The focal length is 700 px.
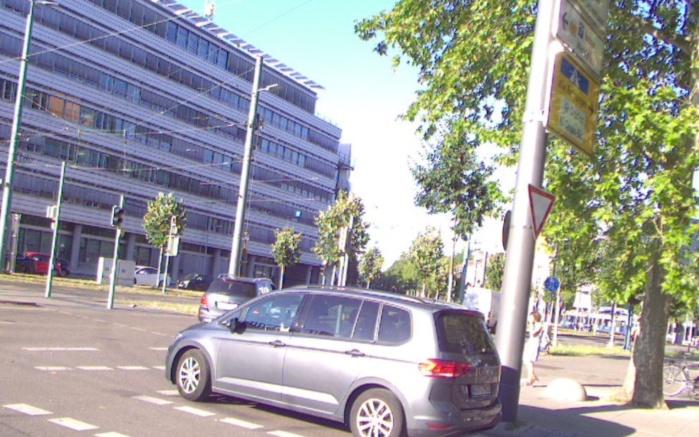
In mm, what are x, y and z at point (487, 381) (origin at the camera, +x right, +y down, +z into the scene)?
(1423, 1626, 7139)

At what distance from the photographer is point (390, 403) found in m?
7.06

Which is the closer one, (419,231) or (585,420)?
(585,420)

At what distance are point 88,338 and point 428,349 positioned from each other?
9654 millimetres

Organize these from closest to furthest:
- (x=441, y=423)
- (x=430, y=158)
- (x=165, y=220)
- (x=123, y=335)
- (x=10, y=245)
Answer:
(x=441, y=423), (x=123, y=335), (x=430, y=158), (x=10, y=245), (x=165, y=220)

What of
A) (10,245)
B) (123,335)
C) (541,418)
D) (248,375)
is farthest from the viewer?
(10,245)

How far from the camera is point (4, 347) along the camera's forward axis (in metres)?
11.3

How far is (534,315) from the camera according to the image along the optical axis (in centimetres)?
1489

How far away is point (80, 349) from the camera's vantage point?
12409 mm

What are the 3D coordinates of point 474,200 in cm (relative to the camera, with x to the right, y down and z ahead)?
(430, -59, 2449)

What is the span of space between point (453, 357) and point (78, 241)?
5848 cm

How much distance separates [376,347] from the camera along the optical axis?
7385 mm

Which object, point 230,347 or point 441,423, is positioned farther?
point 230,347

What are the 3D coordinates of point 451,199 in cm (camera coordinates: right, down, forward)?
(342, -59, 2372)

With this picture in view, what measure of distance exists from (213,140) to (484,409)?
68.8m

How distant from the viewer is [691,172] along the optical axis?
13374 mm

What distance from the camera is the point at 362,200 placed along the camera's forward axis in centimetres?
3702

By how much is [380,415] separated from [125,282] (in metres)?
37.7

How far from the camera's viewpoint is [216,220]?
7413 centimetres

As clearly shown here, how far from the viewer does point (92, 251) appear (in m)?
62.5

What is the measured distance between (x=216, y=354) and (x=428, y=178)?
55.6 ft

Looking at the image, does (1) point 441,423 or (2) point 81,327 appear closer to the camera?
(1) point 441,423

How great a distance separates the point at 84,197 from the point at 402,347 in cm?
5782
